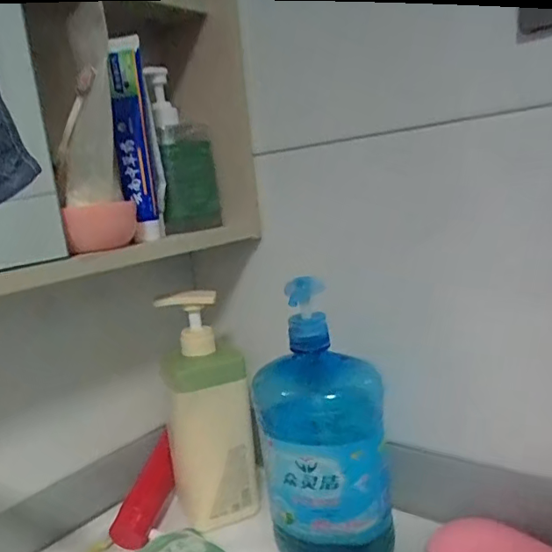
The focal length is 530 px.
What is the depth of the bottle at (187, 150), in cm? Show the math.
Edge pixels: (162, 65), (184, 232)
Real size ~ 17.1 cm
Size in the image = sqrt((184 - 162)**2 + (232 - 65)**2) = 168 px
Distance = focal length * real size / size in the image = 530 * 17.1 / 168 = 53.9 cm
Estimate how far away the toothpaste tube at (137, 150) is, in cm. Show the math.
Edge pixels: (120, 36), (144, 241)
Real size ~ 18.4 cm
Size in the image = sqrt((144 - 120)**2 + (241 - 36)**2) = 206 px
Distance = focal length * real size / size in the image = 530 * 18.4 / 206 = 47.3 cm
